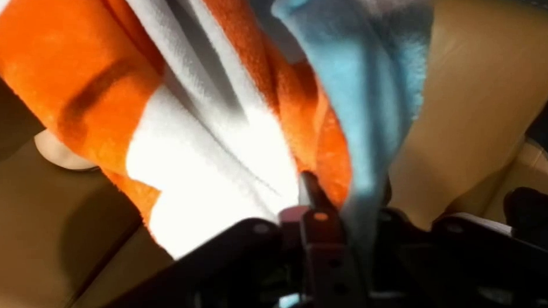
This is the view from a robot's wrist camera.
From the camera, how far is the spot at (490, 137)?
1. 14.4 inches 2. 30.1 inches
2. 30.1 inches
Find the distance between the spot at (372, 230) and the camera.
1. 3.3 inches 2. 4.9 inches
2. 4.9 inches
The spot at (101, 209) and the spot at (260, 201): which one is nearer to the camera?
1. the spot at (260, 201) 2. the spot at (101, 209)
1. the spot at (260, 201)
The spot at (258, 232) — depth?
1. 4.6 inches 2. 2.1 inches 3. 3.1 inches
1. 4.6 inches
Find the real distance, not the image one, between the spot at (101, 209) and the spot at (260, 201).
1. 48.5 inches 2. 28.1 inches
2. 28.1 inches
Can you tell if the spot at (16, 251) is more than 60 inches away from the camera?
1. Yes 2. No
2. No
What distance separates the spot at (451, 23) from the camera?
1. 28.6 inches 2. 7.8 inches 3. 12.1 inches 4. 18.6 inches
1. 28.6 inches
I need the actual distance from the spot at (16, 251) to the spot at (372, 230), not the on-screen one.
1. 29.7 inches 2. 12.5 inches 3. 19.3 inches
1. 29.7 inches
